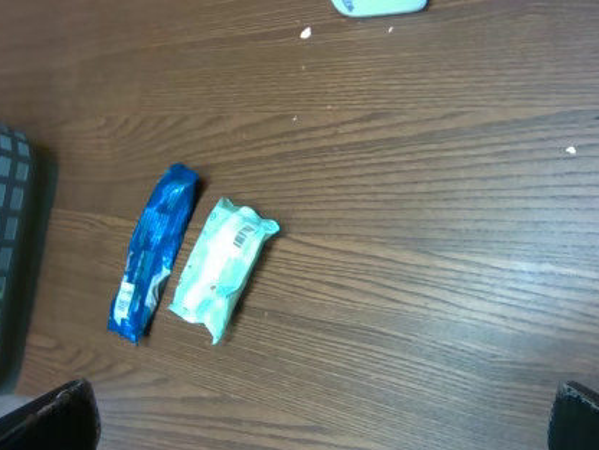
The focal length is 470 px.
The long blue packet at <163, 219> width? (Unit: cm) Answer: It measures about 4.7 centimetres.
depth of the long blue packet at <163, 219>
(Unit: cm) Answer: Its depth is about 48.5 centimetres.
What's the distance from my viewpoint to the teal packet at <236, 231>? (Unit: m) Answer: It's 0.439 metres away.
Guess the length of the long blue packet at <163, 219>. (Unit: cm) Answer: Roughly 19.0 centimetres.
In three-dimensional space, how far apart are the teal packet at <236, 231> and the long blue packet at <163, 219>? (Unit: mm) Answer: About 97 millimetres.
